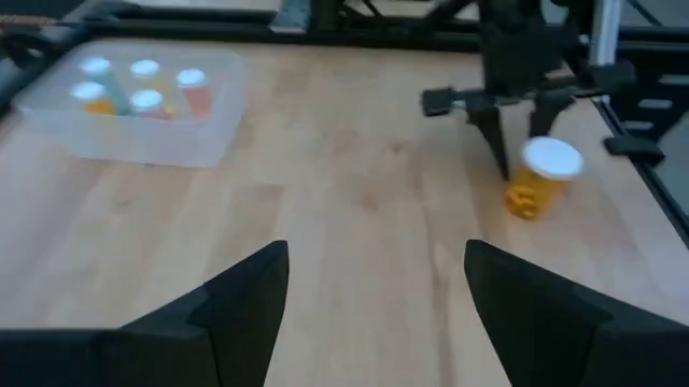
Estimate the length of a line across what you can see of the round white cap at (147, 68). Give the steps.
Physical size ≈ 2.9 cm
Opposite edges: (130, 68), (158, 68)
Apparent size = 158 − 130 = 28 px
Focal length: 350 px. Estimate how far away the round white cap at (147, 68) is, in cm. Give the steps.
Depth = focal length × physical size ÷ apparent size = 350 × 2.9 ÷ 28 = 36.2 cm
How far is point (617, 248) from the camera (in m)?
0.31
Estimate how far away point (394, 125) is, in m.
0.41
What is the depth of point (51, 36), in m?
0.48
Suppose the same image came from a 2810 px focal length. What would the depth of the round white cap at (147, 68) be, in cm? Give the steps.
Depth = focal length × physical size ÷ apparent size = 2810 × 2.9 ÷ 28 = 291.0 cm
